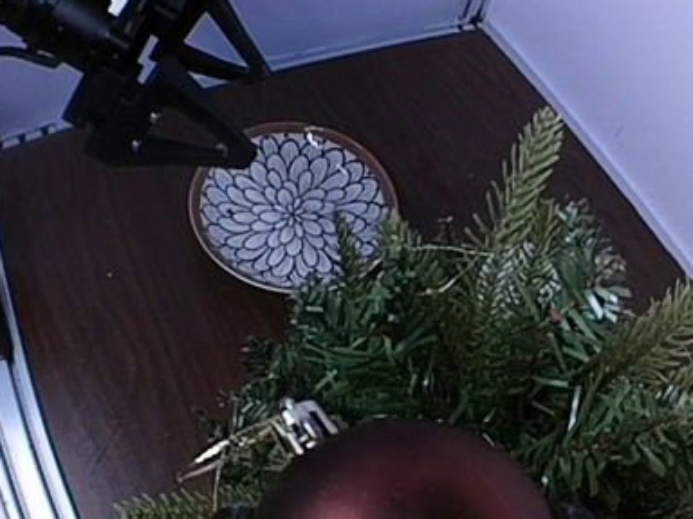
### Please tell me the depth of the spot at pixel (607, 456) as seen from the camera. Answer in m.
0.148 meters

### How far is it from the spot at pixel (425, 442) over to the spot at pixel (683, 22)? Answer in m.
0.690 meters

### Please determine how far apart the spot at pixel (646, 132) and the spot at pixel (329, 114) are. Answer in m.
0.399 meters

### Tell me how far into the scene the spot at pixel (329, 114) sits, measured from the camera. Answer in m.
0.712 meters

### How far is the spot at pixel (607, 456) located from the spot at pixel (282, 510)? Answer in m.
0.105 meters

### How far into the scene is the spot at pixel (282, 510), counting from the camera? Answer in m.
0.080 meters

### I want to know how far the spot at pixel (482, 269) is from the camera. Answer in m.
0.204 meters

